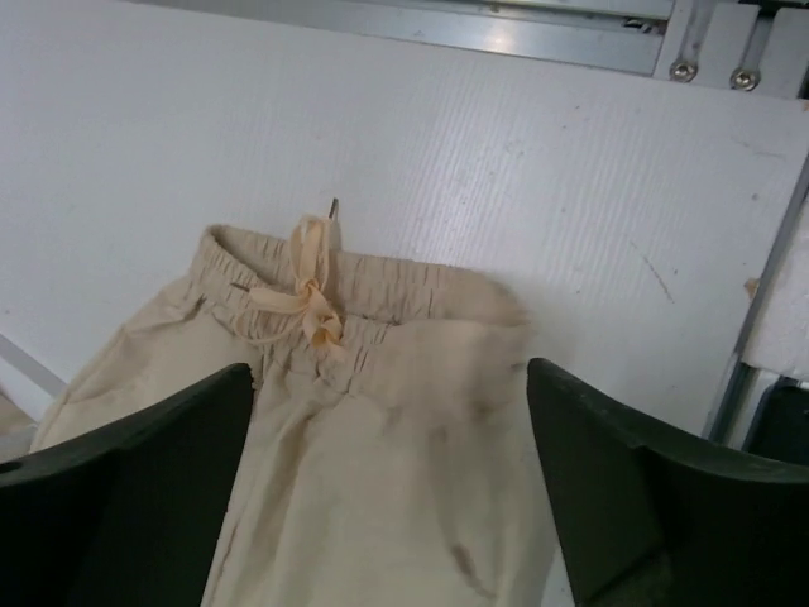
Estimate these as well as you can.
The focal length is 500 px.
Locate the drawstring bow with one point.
x=307, y=304
